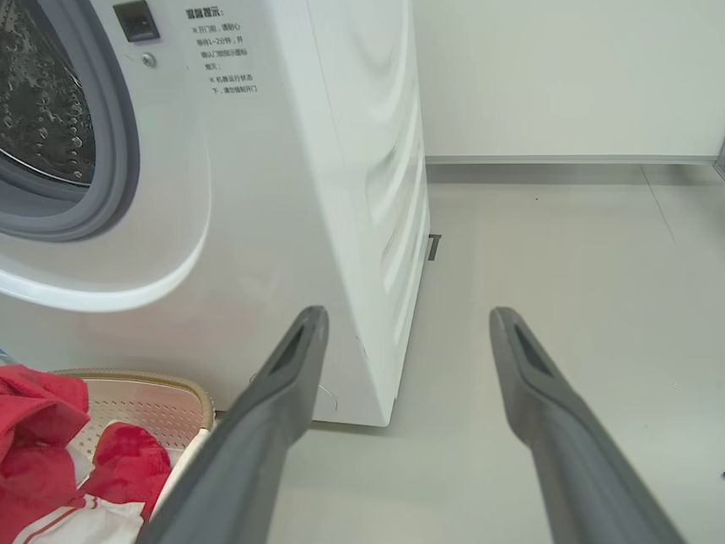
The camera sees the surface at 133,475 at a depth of 412 millimeters.
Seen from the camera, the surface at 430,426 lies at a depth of 529 millimeters.
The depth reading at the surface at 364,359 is 418 millimeters.
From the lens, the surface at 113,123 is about 320 millimeters away.
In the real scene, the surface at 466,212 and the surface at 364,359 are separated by 592 millimeters, point to point.
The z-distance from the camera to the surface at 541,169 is 1009 millimeters.
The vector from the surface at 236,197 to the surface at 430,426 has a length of 383 millimeters.
